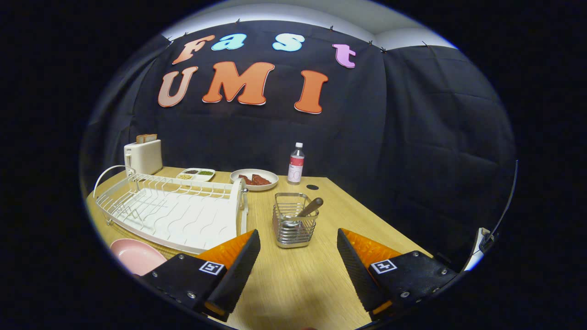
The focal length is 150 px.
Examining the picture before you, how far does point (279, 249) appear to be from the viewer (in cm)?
23.8

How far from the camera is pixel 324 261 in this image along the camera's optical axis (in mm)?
213

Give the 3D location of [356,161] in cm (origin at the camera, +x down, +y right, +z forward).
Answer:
(-6.4, 35.2, 83.3)

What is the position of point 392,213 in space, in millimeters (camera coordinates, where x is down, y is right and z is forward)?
(296, 580, 737)

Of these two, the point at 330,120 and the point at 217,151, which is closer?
the point at 217,151

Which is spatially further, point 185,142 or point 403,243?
point 185,142

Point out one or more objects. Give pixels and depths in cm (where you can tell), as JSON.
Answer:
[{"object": "wooden table", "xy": [298, 284]}, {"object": "metal wire basket", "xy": [293, 221]}, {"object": "water bottle", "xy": [296, 164]}, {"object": "white wire dish rack", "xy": [174, 211]}, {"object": "white toaster", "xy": [143, 156]}, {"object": "small divided tray", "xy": [196, 173], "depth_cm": 52.0}]

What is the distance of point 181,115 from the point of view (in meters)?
0.565

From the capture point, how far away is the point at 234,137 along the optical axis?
0.667m

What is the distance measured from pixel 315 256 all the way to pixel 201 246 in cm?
20.4

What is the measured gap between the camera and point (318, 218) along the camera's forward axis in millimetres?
374

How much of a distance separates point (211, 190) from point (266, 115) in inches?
18.79

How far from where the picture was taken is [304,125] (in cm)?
72.8

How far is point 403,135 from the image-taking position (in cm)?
68.8

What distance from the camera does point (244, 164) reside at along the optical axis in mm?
716

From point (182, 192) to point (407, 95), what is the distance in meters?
1.213

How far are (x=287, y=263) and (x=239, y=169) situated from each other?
0.610 meters

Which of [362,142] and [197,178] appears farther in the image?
[362,142]
